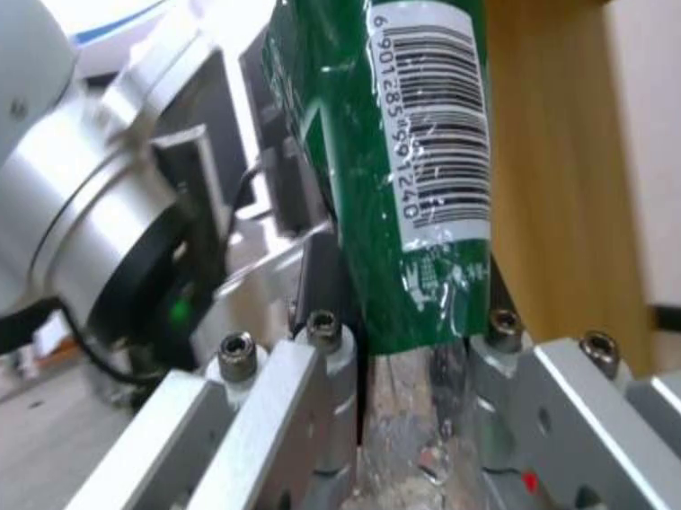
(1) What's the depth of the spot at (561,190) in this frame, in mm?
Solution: 651 mm.
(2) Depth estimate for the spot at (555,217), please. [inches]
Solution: 25.3 in.
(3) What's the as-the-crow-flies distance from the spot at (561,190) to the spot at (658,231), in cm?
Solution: 46.7 cm.
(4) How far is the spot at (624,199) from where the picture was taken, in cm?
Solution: 75.3 cm.
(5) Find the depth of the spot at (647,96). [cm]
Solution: 88.8 cm.
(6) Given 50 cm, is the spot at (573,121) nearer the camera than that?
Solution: No.
